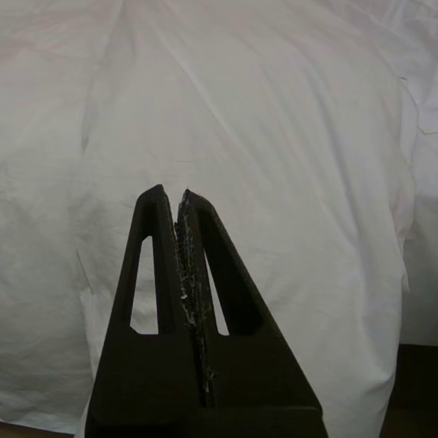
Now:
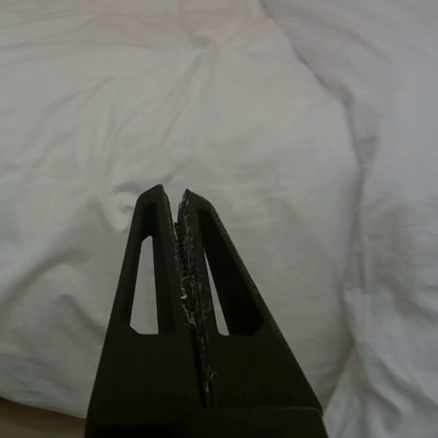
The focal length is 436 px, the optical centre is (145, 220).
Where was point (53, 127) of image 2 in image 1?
out of view
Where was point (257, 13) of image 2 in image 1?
[109, 13]
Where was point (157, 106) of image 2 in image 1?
out of view
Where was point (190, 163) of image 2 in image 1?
out of view
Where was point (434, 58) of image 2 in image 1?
[174, 59]
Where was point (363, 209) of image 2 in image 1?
[72, 210]
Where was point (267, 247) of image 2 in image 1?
[5, 247]
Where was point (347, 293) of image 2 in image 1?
[81, 293]
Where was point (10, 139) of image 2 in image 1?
out of view
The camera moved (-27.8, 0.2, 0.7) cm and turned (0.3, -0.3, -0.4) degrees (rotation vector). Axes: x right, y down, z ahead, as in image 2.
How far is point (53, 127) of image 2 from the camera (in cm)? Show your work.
Match in image 1: out of view, so can't triangulate
Estimated depth ≈ 50.1 cm
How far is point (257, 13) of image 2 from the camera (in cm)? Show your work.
Match in image 1: (109, 13)
Lens distortion: small
Corrected for the turn = (109, 13) rotated by (-0.3, 0.3, 0.4) degrees = (113, 16)
Parallax in x = 113 - 257 = -144 px
Pixels from centre = 113 - 145 = -32 px
Depth = (focal length × move right - pixels from centre × move ahead) / parallax = (436 × (-27.8) - (-32) × 0.7) / (-144) = (-12120.8 - (-22.4)) / (-144) = -12098.4 / (-144) = 84.0 cm
